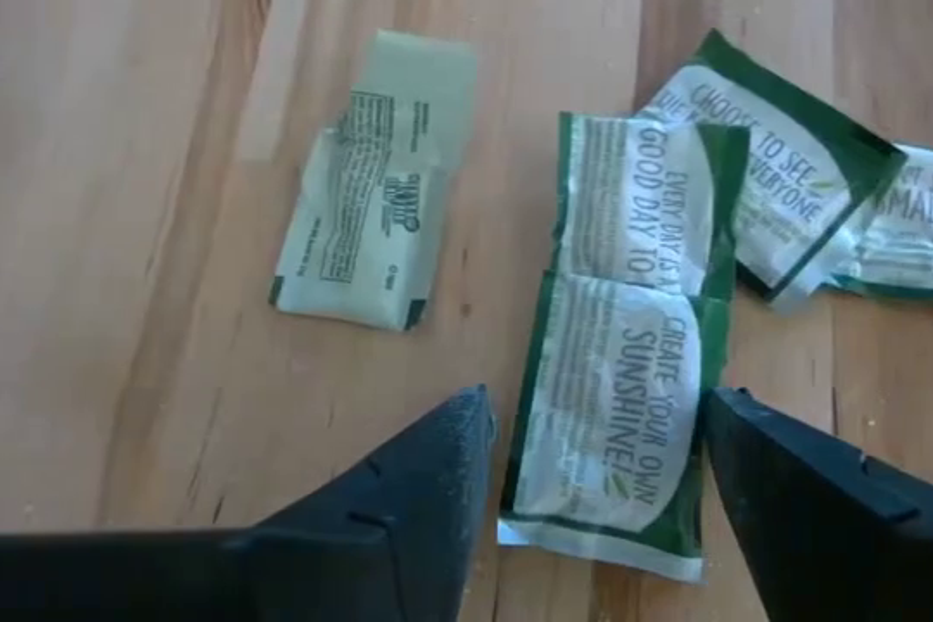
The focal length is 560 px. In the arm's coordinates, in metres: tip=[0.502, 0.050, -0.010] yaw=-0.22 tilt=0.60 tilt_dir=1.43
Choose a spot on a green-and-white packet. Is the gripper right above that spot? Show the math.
Green-and-white packet: at (626, 415)
Spot straight below the gripper: (604, 408)
Offset right in the picture ≈ 0.003 m
Offset up in the picture ≈ -0.001 m
Picture right, in the arm's axes = (cos(yaw), sin(yaw)) = (cos(-0.22), sin(-0.22)) = (0.976, -0.218)
Picture up, in the arm's axes = (-sin(yaw), cos(yaw)) = (0.218, 0.976)
Move = offset right * picture right + offset up * picture up = 0.003 * (0.976, -0.218) + (-0.001) * (0.218, 0.976) = (0.003, -0.002) m
Goal = tip + move = (0.502, 0.050) + (0.003, -0.002) = (0.505, 0.048) m
Distance to move = sqrt(0.003^2 + (-0.002)^2) = 0.004 m
Lined up (within 0.02 m)? 0.004 < 0.02, so yes
